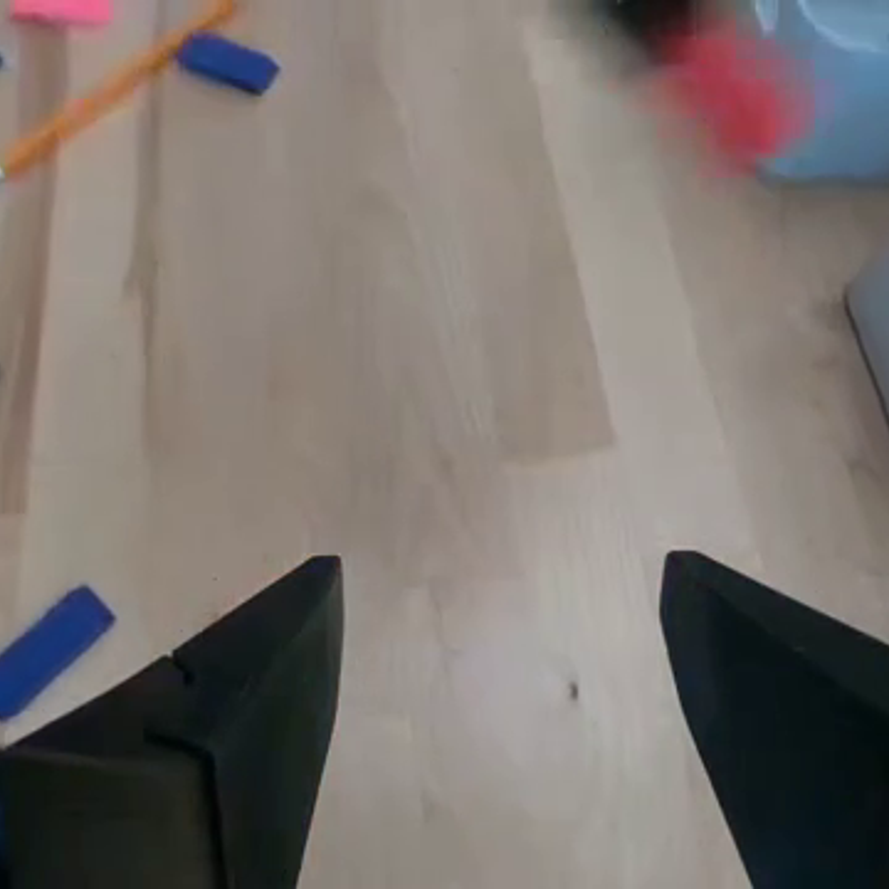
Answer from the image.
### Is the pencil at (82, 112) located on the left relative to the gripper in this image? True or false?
true

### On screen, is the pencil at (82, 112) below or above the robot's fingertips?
above

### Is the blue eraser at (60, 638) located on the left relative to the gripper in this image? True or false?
true

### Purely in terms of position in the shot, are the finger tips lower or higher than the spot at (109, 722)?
higher

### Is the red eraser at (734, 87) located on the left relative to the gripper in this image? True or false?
false

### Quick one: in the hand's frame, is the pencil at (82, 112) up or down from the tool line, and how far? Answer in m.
0.073 up

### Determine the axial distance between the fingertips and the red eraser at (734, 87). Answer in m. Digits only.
0.101

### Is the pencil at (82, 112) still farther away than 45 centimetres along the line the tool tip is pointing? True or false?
false

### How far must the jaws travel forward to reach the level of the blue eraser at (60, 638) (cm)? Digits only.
14.7

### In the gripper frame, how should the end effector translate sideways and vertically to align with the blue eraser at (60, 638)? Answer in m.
0.141 to the left, 0.108 down

